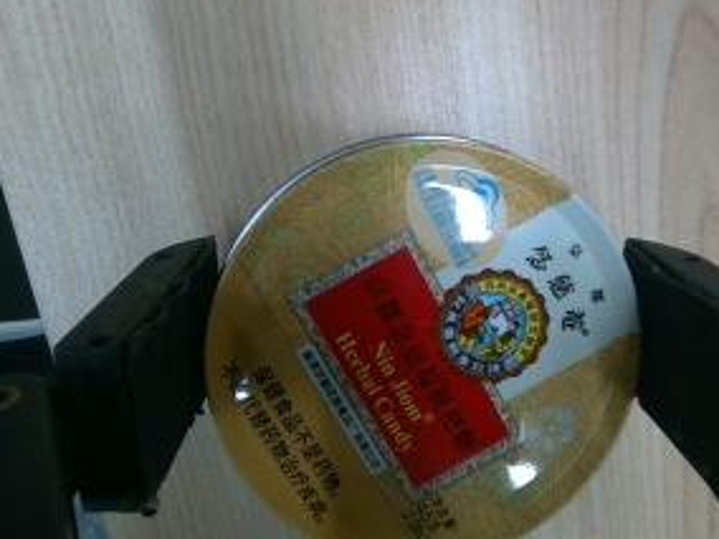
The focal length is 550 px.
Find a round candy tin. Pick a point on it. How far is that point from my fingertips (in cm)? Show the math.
Where the fingertips would meet: at (412, 267), depth ~ 11.2 cm
Round candy tin: at (424, 337), depth ~ 8.6 cm
Forward = object depth - fingertip depth = 8.6 - 11.2 = -2.6 cm
Right of the fingertips ~ 0.0 cm
Down from the fingertips ~ 1.0 cm
Straight-line distance = sqrt(forward**2 + right**2 + down**2) = sqrt((-2.6)**2 + 0.0**2 + 1.0**2) = 2.8 cm
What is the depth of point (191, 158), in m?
0.102
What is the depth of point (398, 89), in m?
0.104
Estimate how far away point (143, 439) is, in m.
0.065
